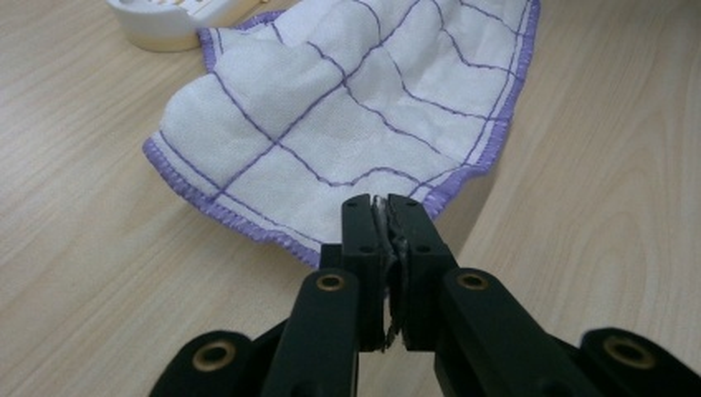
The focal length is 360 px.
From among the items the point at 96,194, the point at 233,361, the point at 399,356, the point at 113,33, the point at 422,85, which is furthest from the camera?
the point at 113,33

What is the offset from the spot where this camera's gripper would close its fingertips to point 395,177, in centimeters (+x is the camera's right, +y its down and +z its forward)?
(1.0, -1.5, 4.4)

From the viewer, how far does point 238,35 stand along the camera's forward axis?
0.657ft

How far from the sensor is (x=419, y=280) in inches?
3.02

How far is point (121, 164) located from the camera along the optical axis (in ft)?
0.55

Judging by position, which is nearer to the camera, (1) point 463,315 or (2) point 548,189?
(1) point 463,315

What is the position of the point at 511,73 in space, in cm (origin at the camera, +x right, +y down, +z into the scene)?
(9.3, -7.1, 20.3)

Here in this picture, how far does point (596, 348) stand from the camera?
2.19 inches

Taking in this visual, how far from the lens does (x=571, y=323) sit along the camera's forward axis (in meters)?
0.14

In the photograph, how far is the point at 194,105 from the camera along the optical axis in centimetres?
14.9

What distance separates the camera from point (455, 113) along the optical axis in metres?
0.19

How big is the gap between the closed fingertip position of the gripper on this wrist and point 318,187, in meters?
0.05

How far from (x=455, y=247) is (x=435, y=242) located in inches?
2.94

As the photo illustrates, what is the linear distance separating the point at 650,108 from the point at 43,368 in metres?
0.30

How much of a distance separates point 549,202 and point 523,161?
24 mm

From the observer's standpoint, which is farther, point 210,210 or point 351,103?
point 351,103

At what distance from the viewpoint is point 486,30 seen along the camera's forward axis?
0.710 feet

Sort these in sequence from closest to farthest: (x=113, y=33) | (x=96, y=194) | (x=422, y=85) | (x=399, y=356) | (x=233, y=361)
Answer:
(x=233, y=361) → (x=399, y=356) → (x=96, y=194) → (x=422, y=85) → (x=113, y=33)

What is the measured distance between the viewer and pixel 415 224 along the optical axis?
89 mm

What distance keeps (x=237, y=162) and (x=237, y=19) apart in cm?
12.5

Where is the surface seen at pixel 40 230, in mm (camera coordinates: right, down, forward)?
(-130, 14, 150)

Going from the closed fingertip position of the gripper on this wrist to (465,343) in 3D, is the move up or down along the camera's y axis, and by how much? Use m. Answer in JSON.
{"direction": "down", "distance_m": 0.018}

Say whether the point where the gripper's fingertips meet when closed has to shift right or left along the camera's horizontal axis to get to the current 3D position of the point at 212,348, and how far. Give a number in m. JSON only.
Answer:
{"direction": "left", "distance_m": 0.033}

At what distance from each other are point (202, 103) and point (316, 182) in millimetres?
59

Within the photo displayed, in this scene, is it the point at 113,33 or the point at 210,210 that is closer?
the point at 210,210

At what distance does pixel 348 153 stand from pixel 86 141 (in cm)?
13.0

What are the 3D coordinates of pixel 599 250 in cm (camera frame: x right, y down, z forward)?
(10.7, 2.3, 15.1)
